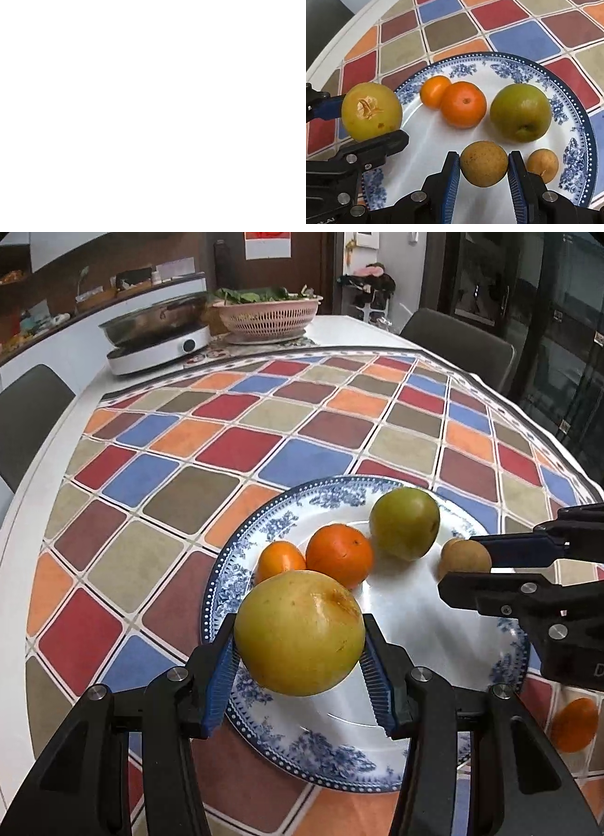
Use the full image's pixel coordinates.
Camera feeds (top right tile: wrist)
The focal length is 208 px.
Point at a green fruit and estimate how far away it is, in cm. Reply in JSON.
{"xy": [520, 112], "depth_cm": 14.7}
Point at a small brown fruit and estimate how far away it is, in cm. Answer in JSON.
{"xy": [542, 162], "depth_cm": 14.2}
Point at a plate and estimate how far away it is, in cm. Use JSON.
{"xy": [577, 128], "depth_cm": 16.3}
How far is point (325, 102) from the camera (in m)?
0.131
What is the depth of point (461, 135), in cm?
18.9
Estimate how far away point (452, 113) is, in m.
0.175
